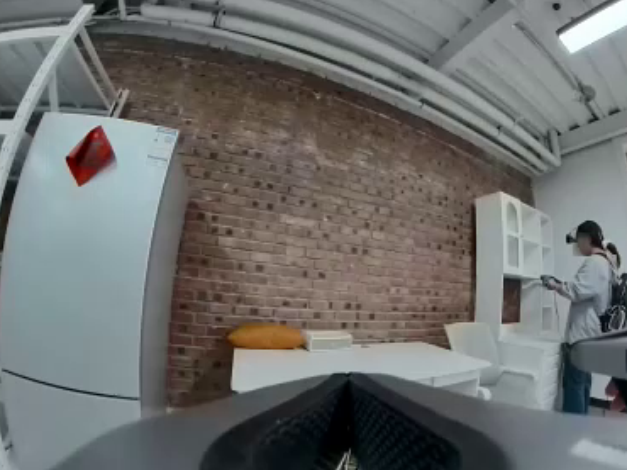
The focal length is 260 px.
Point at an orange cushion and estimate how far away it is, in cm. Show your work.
Position in the image: (270, 336)
Edges: (227, 336), (302, 336)
Span in the image = 302 − 227 = 75 px
True span ≈ 36.0 cm
Distance from the camera = focal length × true span / span in the image = 260 × 36.0 / 75 = 124.8 cm
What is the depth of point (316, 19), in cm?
120.9
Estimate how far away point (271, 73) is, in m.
1.507
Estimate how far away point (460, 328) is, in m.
1.657
